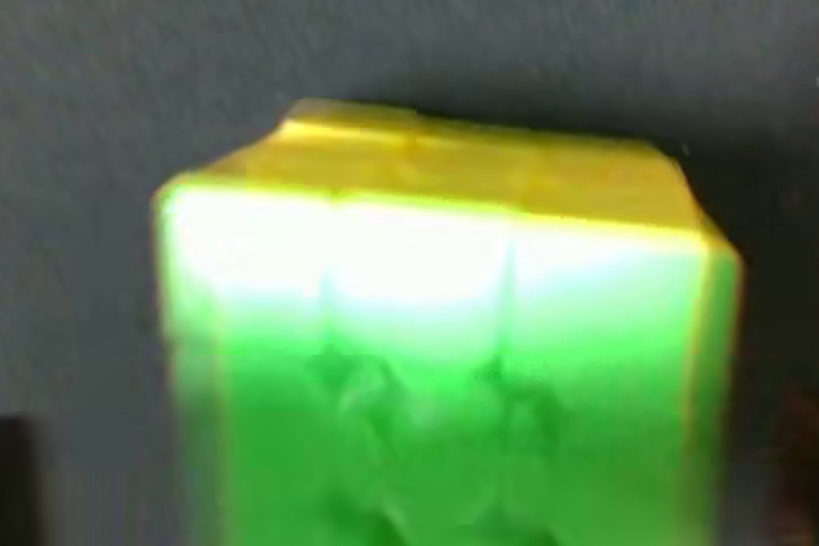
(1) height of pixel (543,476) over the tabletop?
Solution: 5.8 centimeters.
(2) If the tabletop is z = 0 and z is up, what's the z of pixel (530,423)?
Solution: 5.8 centimeters.
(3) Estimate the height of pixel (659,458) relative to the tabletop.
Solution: 5.8 centimeters.
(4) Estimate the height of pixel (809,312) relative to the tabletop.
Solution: 0.0 centimeters.
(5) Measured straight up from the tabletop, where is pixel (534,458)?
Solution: 5.8 centimeters.
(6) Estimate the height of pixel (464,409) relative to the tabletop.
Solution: 5.8 centimeters.
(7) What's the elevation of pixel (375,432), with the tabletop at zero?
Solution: 5.8 centimeters.
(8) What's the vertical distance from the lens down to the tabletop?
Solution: 16.5 centimeters.
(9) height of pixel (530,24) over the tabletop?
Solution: 0.0 centimeters.
